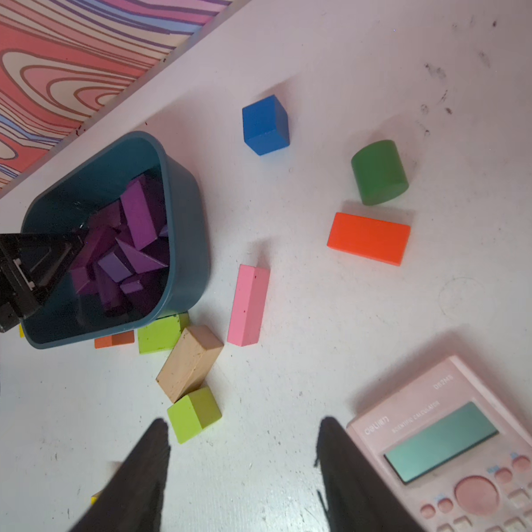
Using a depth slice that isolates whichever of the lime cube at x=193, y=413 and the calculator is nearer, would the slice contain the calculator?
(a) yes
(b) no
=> (a)
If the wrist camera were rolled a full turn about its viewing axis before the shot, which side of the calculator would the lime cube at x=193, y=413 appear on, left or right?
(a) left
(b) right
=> (a)
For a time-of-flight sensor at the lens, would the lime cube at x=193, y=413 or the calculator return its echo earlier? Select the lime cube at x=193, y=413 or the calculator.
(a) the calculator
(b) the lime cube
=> (a)
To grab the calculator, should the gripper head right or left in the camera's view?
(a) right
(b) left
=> (a)
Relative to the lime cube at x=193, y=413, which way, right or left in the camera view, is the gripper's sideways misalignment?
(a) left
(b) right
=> (b)
